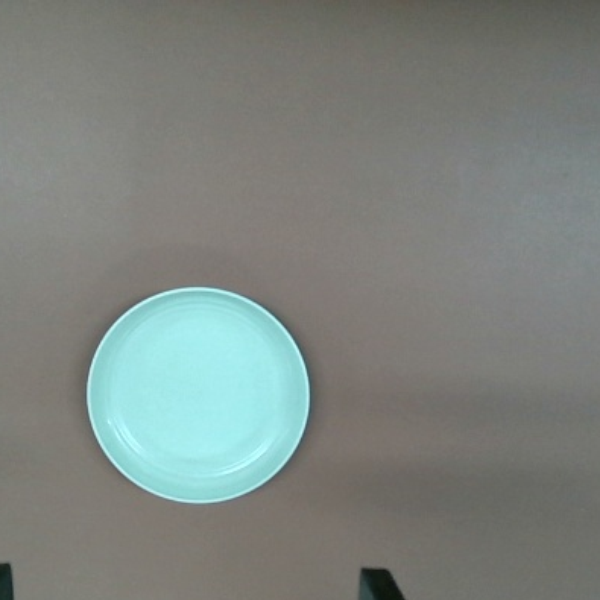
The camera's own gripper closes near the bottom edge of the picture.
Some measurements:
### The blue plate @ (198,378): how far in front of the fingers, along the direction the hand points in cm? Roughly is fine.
38

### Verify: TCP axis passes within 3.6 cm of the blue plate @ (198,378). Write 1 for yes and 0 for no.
1

